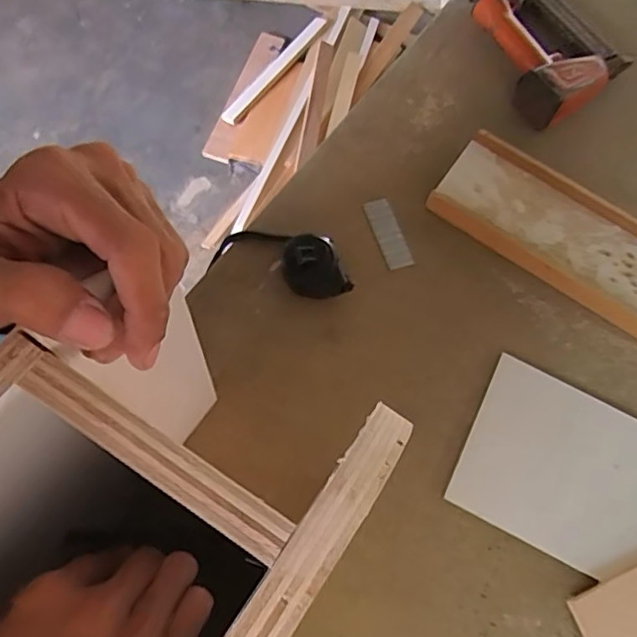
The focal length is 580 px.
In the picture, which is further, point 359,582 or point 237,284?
point 237,284

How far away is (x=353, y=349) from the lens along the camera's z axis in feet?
1.87

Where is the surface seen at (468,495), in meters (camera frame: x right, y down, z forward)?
(0.137, 0.162, 0.527)

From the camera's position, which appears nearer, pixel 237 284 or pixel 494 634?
pixel 494 634

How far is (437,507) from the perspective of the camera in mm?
522

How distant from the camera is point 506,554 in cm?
51.2

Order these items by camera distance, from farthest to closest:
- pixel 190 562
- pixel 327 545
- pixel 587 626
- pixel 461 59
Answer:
pixel 461 59
pixel 587 626
pixel 190 562
pixel 327 545

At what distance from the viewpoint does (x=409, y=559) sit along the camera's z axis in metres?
0.50

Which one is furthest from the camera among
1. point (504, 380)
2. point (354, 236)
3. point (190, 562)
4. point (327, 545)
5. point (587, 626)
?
point (354, 236)

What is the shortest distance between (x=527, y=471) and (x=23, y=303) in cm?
47.1

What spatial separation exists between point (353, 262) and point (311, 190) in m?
0.11

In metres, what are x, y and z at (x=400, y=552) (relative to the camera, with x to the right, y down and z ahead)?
(0.071, 0.204, 0.504)

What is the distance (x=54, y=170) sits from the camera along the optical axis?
215 millimetres

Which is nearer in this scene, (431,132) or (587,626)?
(587,626)

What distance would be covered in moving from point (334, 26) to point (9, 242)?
164.5cm

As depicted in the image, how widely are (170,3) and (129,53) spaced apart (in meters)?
0.21

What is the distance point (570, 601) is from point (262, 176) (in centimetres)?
123.5

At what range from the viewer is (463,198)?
62.3 cm

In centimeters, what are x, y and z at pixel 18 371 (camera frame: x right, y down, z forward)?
(-12.2, 2.2, 24.2)

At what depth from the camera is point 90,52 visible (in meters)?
1.70

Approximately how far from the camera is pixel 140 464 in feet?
0.76

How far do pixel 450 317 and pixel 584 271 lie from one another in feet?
0.51

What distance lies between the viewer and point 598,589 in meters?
0.49
